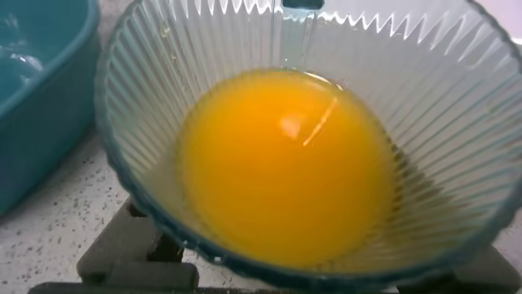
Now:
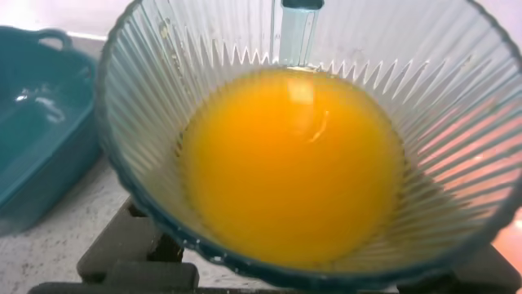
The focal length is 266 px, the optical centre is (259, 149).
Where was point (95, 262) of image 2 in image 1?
on the gripper
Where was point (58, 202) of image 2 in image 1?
[37, 189]
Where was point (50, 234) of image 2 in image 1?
[22, 235]
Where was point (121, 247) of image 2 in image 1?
on the gripper
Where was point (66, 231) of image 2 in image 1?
[46, 231]
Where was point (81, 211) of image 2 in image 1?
[70, 202]
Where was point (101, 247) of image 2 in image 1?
on the gripper
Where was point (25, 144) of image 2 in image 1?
out of view
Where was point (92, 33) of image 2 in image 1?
out of view
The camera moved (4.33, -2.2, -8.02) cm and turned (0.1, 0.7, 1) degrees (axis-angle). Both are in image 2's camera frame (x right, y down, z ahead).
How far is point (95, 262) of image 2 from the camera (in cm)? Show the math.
In image 1: it moves with the camera, so can't triangulate
Depth ~ 6.7 cm
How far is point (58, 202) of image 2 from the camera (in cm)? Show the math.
In image 1: (37, 189)
Lens distortion: small
Corrected for the turn = (37, 189) rotated by (-0.1, -0.7, -1) degrees = (32, 194)
Disparity in x = 32 - 58 = -26 px
Pixels from centre = 32 - 259 = -227 px
Depth = (focal length * move right - pixels from centre * move ahead) / disparity = (266 * 4.33 - (-227) * (-8.02)) / (-26) = (1151.78 - 1820.54) / (-26) = -668.76 / (-26) = 25.7 cm
